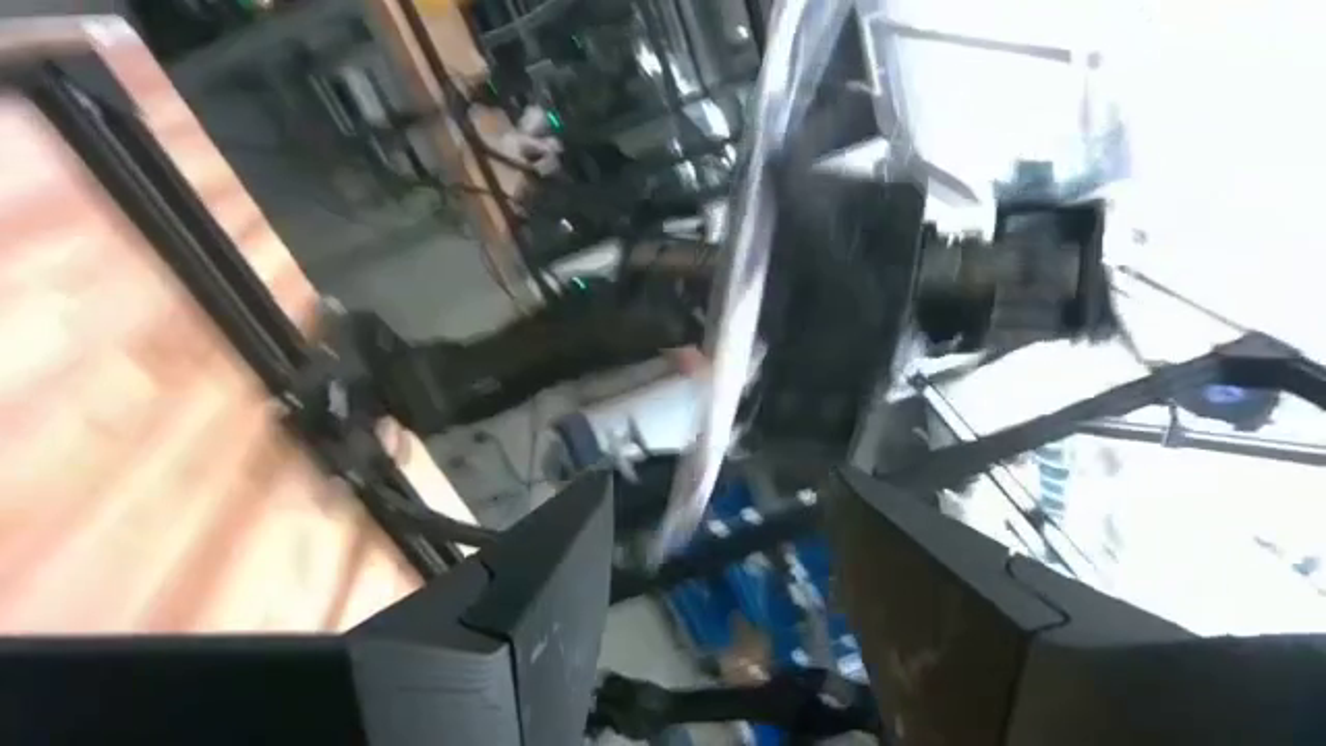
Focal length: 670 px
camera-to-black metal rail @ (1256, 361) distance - 779 mm
